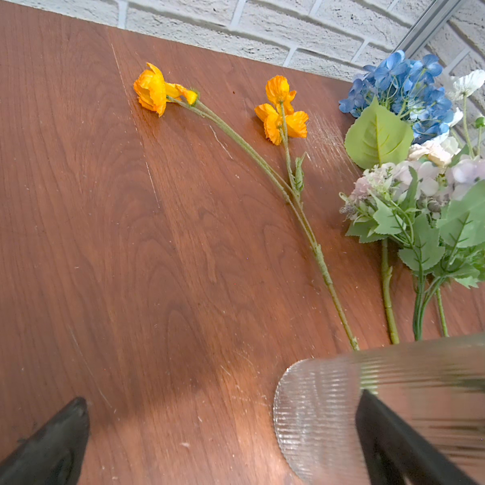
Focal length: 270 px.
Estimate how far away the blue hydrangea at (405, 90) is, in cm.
44.4
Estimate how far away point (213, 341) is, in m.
0.224
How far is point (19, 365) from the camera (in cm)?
17.0
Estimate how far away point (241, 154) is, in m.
0.344
